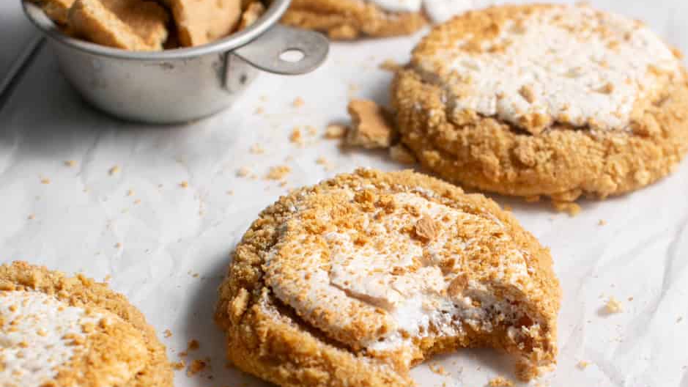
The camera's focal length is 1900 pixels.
Prompt: Need depth of the cookie @ (x=382, y=292) from the camera. I need it in inches. Just the number.
Response: 19.2

Prompt: Roughly how far is the small metal measuring cup @ (x=183, y=66) from the cookie @ (x=382, y=292) in the actual scene (inches)? Just the number.
Response: 3.9

